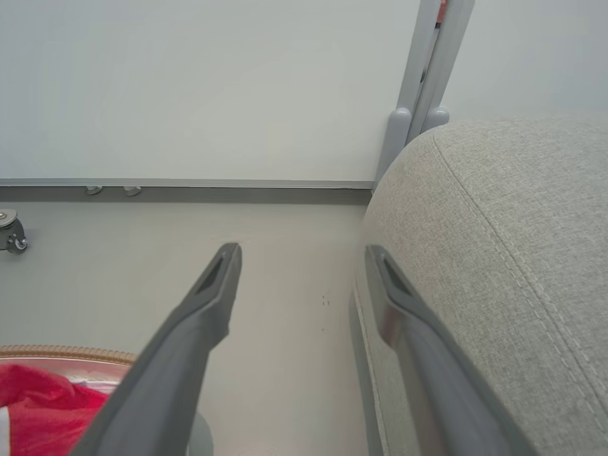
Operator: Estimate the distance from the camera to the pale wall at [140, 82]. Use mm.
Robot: 500 mm
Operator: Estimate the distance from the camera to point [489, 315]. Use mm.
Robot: 182 mm
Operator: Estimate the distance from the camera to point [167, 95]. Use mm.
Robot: 518 mm
